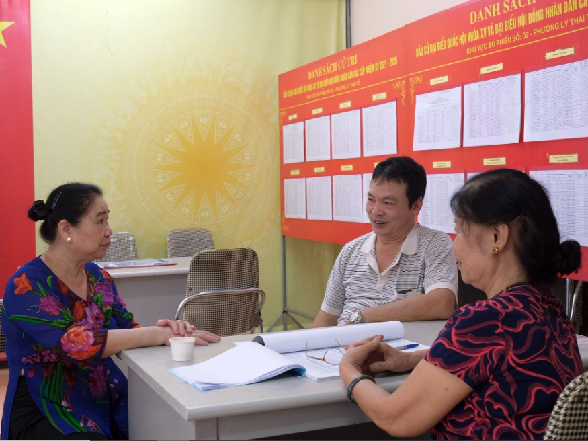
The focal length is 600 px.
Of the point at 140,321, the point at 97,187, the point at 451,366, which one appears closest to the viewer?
the point at 451,366

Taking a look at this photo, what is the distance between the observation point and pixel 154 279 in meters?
3.97

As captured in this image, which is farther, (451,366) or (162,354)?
(162,354)

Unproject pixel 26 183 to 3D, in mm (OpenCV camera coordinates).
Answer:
(-2221, -304, 4917)

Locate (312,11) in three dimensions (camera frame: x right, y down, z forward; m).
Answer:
(0.19, -2.07, 5.91)

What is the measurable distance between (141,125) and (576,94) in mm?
3743

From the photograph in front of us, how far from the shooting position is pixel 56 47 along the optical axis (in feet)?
16.4

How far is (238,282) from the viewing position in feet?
11.4

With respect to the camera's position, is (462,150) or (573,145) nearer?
(573,145)

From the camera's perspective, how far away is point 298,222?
5.54 meters

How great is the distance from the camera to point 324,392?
4.50ft

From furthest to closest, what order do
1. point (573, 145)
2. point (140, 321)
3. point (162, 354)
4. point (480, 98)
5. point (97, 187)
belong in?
point (140, 321)
point (480, 98)
point (573, 145)
point (97, 187)
point (162, 354)

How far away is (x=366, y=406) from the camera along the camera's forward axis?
1.33 metres

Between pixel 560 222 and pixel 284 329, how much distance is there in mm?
3464

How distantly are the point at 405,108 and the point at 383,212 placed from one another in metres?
1.72

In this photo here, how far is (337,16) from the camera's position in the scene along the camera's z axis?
5.96m

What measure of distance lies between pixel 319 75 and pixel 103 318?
11.6 feet

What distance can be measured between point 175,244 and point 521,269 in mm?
4272

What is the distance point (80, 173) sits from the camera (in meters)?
5.17

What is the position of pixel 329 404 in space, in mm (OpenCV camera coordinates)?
(84, 435, 1412)

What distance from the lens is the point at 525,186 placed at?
1305 mm

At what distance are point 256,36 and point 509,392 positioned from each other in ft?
16.7

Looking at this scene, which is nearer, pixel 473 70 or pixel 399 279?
pixel 399 279
